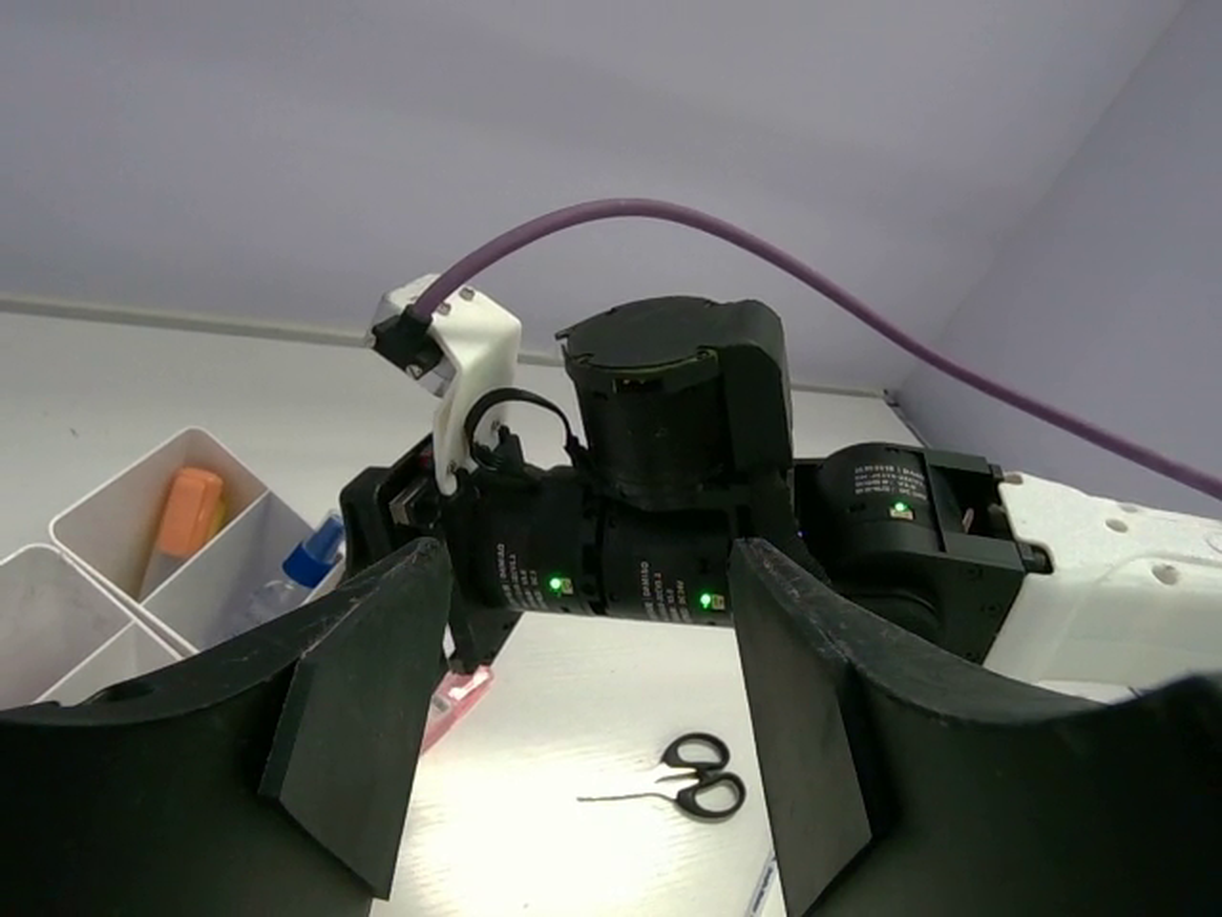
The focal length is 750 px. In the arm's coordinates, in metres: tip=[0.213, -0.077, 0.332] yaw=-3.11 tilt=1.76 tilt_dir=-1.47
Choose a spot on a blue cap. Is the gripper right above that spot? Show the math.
Blue cap: pixel (316, 554)
Where the gripper would land: below the image
Gap right in the image ≈ -0.084 m
Gap up in the image ≈ 0.173 m
Image right, in the arm's axes = (cos(yaw), sin(yaw)) = (cos(-3.11), sin(-3.11)) = (-1.000, -0.032)
Image up, in the arm's axes = (-sin(yaw), cos(yaw)) = (0.032, -1.000)
Move = gap right × image right + gap up × image up = -0.084 × (-1.000, -0.032) + 0.173 × (0.032, -1.000) = (0.090, -0.170) m
Target = tip + move = (0.213, -0.077) + (0.090, -0.170) = (0.303, -0.247) m
Distance to move = √(0.090² + (-0.170)²) = 0.192 m
Lined up (within 0.02 m)? 0.192 ≥ 0.02, so no
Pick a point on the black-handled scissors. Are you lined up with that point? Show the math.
Black-handled scissors: pixel (694, 778)
Where the gripper would land: below the image
Gap right in the image ≈ 0.180 m
Gap up in the image ≈ 0.149 m
Image right, in the arm's axes = (cos(yaw), sin(yaw)) = (cos(-3.11), sin(-3.11)) = (-1.000, -0.032)
Image up, in the arm's axes = (-sin(yaw), cos(yaw)) = (0.032, -1.000)
Move = gap right × image right + gap up × image up = 0.180 × (-1.000, -0.032) + 0.149 × (0.032, -1.000) = (-0.175, -0.155) m
Target = tip + move = (0.213, -0.077) + (-0.175, -0.155) = (0.038, -0.232) m
Distance to move = √((-0.175)² + (-0.155)²) = 0.234 m
Lined up (within 0.02 m)? 0.234 ≥ 0.02, so no
